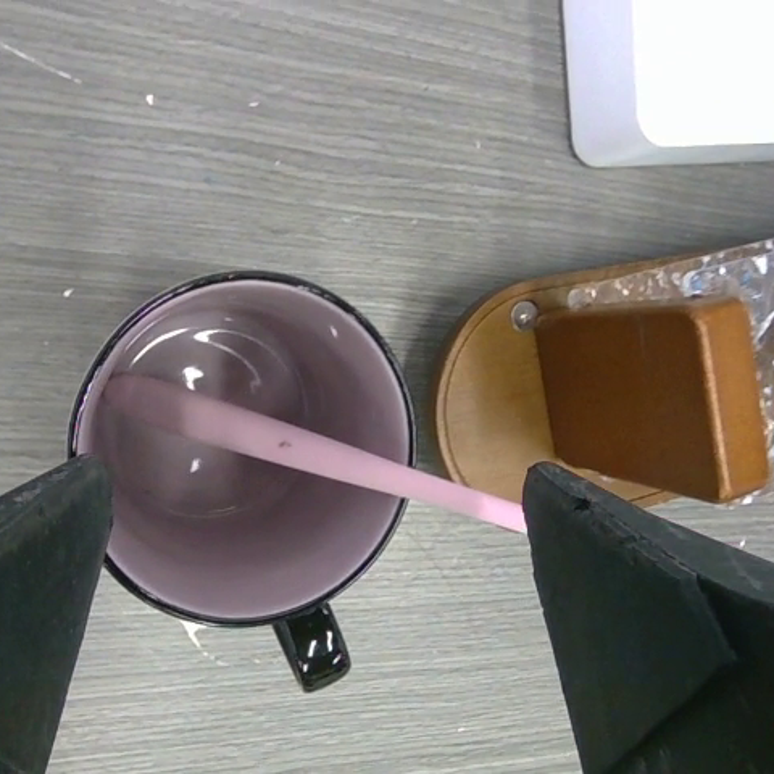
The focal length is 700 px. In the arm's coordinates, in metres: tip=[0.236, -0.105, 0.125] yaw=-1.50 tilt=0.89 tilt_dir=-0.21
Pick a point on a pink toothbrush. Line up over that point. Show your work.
Pink toothbrush: at (215, 423)
Where the gripper would land: (260, 450)
Offset right in the image ≈ -0.012 m
Offset up in the image ≈ 0.007 m
Image right, in the arm's axes = (cos(yaw), sin(yaw)) = (cos(-1.50), sin(-1.50)) = (0.071, -0.997)
Image up, in the arm's axes = (-sin(yaw), cos(yaw)) = (0.997, 0.071)
Move = offset right × image right + offset up × image up = -0.012 × (0.071, -0.997) + 0.007 × (0.997, 0.071) = (0.006, 0.012) m
Target = tip + move = (0.236, -0.105) + (0.006, 0.012) = (0.242, -0.093) m
Length of the move = √(0.006² + 0.012²) = 0.013 m
Lined up before moving (within 0.02 m)? 0.013 < 0.02, so yes
